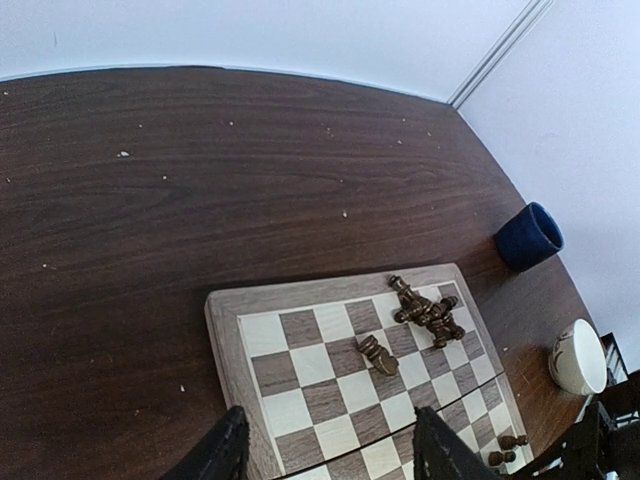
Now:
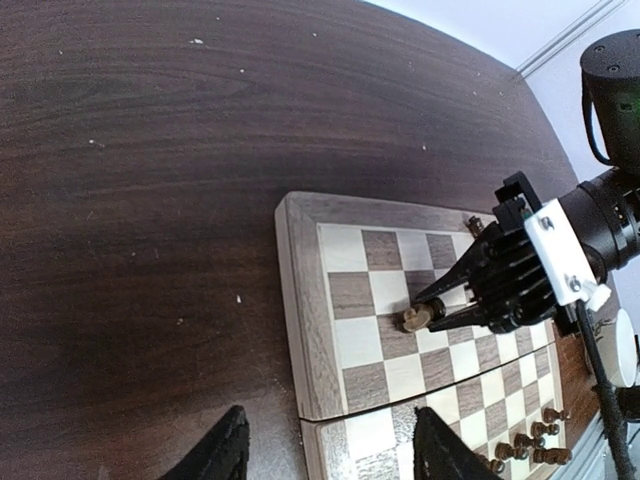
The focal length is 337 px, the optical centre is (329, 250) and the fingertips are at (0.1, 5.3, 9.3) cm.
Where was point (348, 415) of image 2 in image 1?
[286, 475]
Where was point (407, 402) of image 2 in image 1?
[342, 458]
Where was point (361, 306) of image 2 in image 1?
[285, 382]
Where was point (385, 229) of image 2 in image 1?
[302, 308]
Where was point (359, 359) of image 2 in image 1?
[289, 427]
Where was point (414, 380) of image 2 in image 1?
[347, 438]
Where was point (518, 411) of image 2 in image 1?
[470, 445]
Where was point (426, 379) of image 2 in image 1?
[359, 435]
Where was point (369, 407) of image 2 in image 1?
[305, 467]
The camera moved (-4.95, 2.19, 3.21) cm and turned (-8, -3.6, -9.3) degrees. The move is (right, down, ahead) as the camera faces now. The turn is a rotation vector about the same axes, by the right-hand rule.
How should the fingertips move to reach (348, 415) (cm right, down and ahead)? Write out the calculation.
In image 1: (286, 475)
Lens distortion: too large to triangulate
Estimated depth: about 18.5 cm
Right of the camera: about 1.2 cm
Down from the camera: about 9.9 cm
Offset = (right, down, depth) - fingertips = (1.2, 9.9, 18.5) - (0.1, 5.3, 9.3) = (1.1, 4.6, 9.2) cm
Between the fingers? no
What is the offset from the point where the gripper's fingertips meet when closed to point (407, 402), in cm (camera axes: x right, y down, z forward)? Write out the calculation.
In image 1: (342, 458)
Lens distortion: too large to triangulate
Estimated depth: about 20.2 cm
Right of the camera: about 5.1 cm
Down from the camera: about 10.0 cm
Offset = (right, down, depth) - fingertips = (5.1, 10.0, 20.2) - (0.1, 5.3, 9.3) = (5.0, 4.7, 10.9) cm
Between the fingers? no
